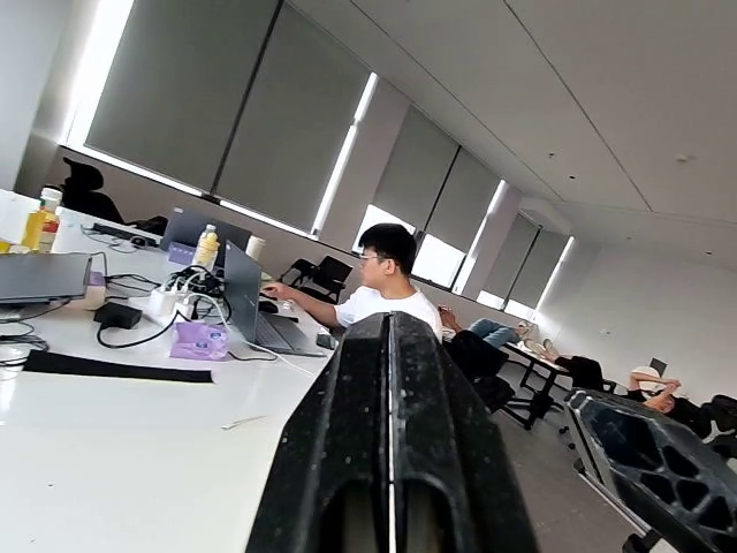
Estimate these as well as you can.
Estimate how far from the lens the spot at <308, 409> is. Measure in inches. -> 2.5 in.
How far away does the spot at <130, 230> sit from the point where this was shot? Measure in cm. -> Roughly 165.2 cm from the viewpoint.
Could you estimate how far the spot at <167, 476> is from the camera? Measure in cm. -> Looks like 46.1 cm.
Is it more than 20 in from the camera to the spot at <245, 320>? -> yep
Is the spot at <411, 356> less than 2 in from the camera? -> nope
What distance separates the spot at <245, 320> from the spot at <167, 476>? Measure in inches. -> Roughly 21.1 in in a straight line.
